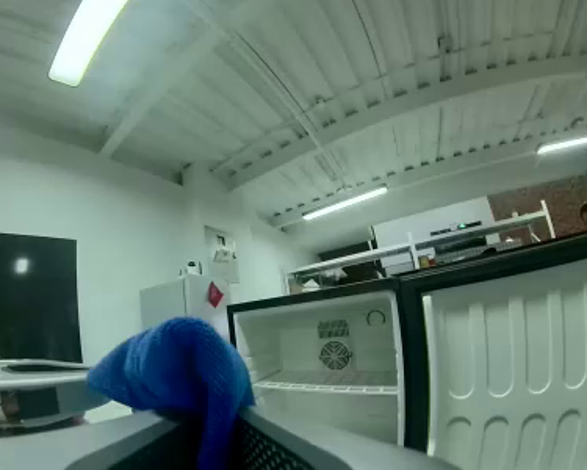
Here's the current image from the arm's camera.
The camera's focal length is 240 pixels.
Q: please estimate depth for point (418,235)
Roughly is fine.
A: Looks like 3.8 m.
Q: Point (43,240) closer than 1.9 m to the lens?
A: yes
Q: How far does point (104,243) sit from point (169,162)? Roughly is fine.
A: That's roughly 1.3 m.
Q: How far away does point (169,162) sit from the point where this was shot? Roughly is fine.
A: Depth: 2.4 m.
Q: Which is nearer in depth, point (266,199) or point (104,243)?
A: It's point (104,243).
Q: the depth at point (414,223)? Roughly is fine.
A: I'd estimate 3.8 m.
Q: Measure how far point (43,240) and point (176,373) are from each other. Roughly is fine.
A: 1.4 m
